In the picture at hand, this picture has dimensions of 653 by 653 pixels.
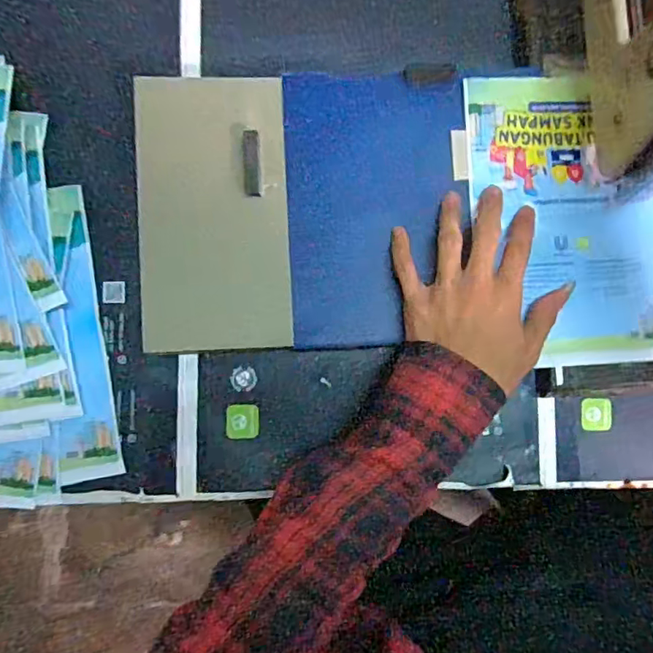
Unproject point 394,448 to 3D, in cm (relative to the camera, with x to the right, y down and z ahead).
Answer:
(4.5, 7.7, 33.5)

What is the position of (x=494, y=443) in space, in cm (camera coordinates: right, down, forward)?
(13.5, 9.2, 41.2)

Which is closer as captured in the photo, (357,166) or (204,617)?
(204,617)

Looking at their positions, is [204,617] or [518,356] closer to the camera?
[204,617]

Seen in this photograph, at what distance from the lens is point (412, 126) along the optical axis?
1.364 ft

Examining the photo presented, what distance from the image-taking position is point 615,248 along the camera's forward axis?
394 mm

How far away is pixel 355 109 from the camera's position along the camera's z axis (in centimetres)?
42.0

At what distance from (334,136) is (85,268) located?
214mm

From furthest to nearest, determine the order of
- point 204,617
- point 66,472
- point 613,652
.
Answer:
point 66,472 → point 613,652 → point 204,617

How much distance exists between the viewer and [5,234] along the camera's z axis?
41.0 cm

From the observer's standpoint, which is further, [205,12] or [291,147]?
[205,12]

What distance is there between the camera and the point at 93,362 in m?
0.432

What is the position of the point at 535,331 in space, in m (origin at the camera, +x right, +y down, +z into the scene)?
(0.151, 0.004, 0.372)

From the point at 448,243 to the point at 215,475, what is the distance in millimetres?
246

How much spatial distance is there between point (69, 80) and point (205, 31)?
0.380ft

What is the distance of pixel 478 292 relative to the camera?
362mm

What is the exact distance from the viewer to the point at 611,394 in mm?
410

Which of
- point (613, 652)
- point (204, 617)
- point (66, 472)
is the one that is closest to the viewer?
point (204, 617)

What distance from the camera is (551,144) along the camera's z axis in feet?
1.332

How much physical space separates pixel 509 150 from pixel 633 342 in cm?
17.7

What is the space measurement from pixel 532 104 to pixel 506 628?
40.9 cm

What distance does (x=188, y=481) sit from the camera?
42.8 cm

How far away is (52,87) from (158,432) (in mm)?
285
